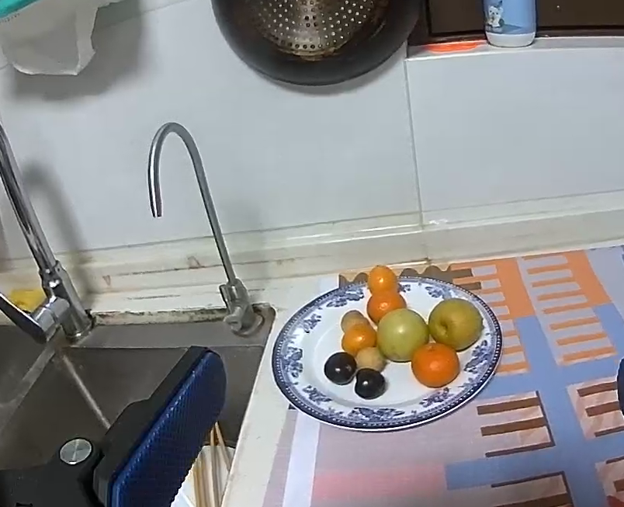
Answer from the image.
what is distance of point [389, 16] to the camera 41.8 centimetres
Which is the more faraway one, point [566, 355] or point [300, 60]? point [300, 60]
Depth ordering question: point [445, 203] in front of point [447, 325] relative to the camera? no
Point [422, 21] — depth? 50.5 centimetres
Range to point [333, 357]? 42.2 centimetres
